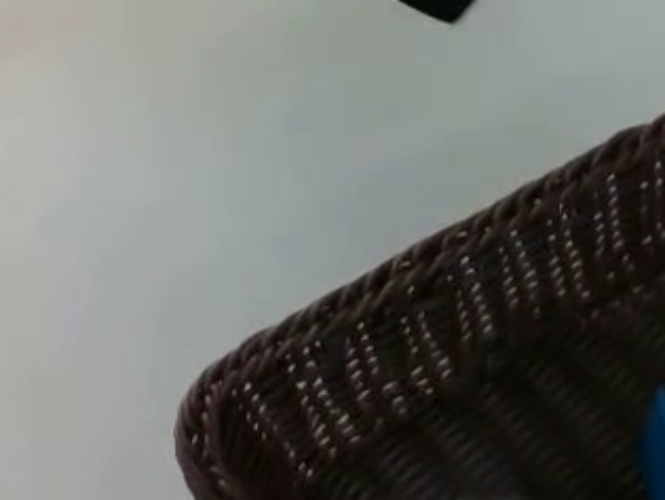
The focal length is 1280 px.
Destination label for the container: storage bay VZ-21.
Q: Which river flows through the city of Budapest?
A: The Danube flows through Budapest.
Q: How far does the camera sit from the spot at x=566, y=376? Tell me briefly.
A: Relative to the camera, the spot at x=566, y=376 sits at a depth of 52.4 cm.
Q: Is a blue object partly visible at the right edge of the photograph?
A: Yes, it is.
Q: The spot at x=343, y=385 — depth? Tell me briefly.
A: The camera sees the spot at x=343, y=385 at a depth of 49.6 cm.
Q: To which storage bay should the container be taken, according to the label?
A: Storage bay VZ-21
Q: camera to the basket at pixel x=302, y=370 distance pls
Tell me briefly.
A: Looking through the camera, the basket at pixel x=302, y=370 is about 48.1 cm away.
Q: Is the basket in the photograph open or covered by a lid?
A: The basket is open, with no lid covering it.
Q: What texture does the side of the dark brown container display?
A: A woven, wicker-like texture
